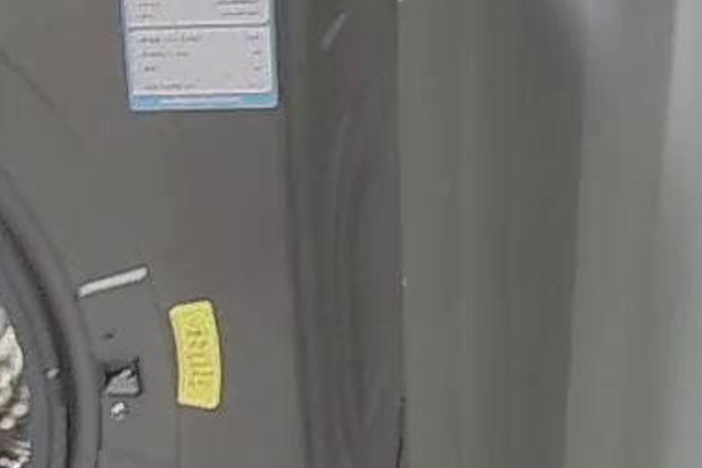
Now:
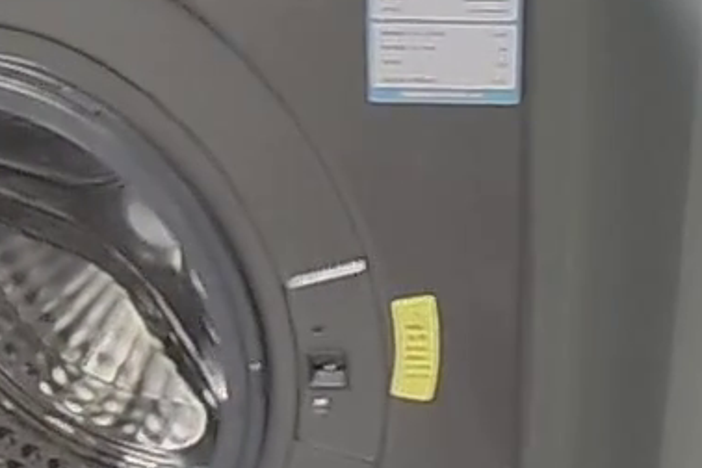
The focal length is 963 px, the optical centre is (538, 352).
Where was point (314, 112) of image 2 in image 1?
[84, 120]
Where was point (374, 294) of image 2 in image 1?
[155, 301]
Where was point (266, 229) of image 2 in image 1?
[54, 237]
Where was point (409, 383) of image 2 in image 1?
[194, 390]
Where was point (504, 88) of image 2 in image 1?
[260, 91]
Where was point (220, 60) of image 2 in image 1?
out of view
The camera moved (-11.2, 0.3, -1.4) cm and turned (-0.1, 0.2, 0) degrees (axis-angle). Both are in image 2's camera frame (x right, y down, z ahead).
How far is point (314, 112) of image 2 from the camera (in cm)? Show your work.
In image 1: (84, 120)
Lens distortion: too large to triangulate
Depth by eye ≈ 44.1 cm
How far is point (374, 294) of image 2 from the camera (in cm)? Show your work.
In image 1: (155, 301)
Lens distortion: too large to triangulate
Depth by eye ≈ 48.3 cm
